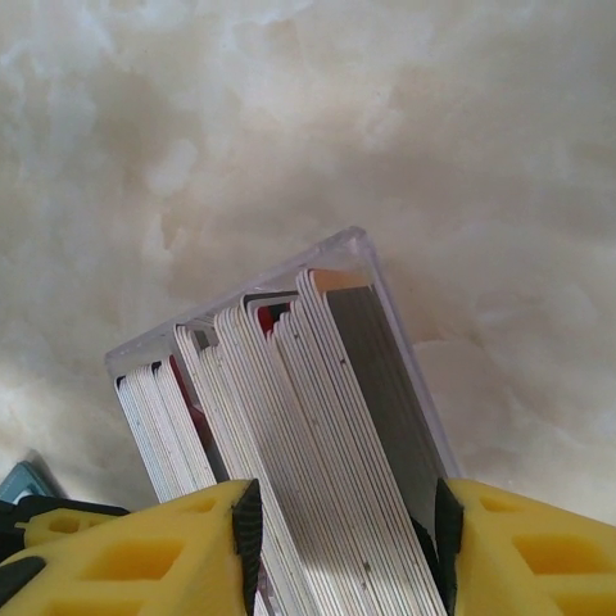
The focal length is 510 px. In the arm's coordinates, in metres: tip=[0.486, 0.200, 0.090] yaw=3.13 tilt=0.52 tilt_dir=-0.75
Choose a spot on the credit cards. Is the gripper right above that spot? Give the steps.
Credit cards: pixel (320, 424)
Spot straight below the gripper: (356, 495)
Offset right in the image ≈ -0.007 m
Offset up in the image ≈ 0.013 m
Image right, in the arm's axes = (cos(yaw), sin(yaw)) = (cos(3.13), sin(3.13)) = (-1.000, 0.012)
Image up, in the arm's axes = (-sin(yaw), cos(yaw)) = (-0.012, -1.000)
Move = offset right * image right + offset up * image up = -0.007 * (-1.000, 0.012) + 0.013 * (-0.012, -1.000) = (0.007, -0.013) m
New position = tip + move = (0.486, 0.200) + (0.007, -0.013) = (0.493, 0.187) m
Length of the move = sqrt(0.007^2 + (-0.013)^2) = 0.015 m
Lined up (within 0.02 m)? 0.015 < 0.02, so yes
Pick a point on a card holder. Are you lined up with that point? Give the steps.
Card holder: pixel (365, 250)
Spot straight below the gripper: (356, 495)
Offset right in the image ≈ -0.024 m
Offset up in the image ≈ 0.048 m
Image right, in the arm's axes = (cos(yaw), sin(yaw)) = (cos(3.13), sin(3.13)) = (-1.000, 0.012)
Image up, in the arm's axes = (-sin(yaw), cos(yaw)) = (-0.012, -1.000)
Move = offset right * image right + offset up * image up = -0.024 * (-1.000, 0.012) + 0.048 * (-0.012, -1.000) = (0.023, -0.048) m
New position = tip + move = (0.486, 0.200) + (0.023, -0.048) = (0.509, 0.152) m
Length of the move = sqrt(0.023^2 + (-0.048)^2) = 0.053 m
Lined up (within 0.02 m)? 0.053 >= 0.02, so no
